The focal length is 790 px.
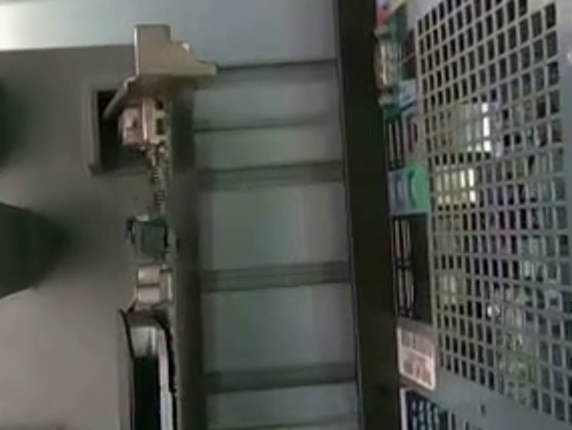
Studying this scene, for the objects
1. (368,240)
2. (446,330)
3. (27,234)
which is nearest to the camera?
(446,330)

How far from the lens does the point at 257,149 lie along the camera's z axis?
0.31m

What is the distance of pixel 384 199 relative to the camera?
0.990ft

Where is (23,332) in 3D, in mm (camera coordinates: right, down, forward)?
(-100, 45, 291)

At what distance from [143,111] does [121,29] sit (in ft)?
0.30

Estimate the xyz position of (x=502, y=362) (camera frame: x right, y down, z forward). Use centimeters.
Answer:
(5.6, 3.9, 21.6)

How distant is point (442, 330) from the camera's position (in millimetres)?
257

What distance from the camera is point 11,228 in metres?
0.23

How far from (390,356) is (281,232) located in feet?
0.20

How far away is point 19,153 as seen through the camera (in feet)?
0.96

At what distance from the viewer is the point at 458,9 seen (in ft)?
0.76

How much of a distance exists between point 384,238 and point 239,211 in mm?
55

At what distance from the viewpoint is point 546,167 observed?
18.9cm

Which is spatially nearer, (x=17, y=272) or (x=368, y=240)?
(x=17, y=272)

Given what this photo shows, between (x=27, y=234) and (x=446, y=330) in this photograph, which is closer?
(x=446, y=330)

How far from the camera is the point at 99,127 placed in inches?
10.46

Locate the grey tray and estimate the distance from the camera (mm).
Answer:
(39, 372), 291 mm

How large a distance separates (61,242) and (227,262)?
0.07 metres
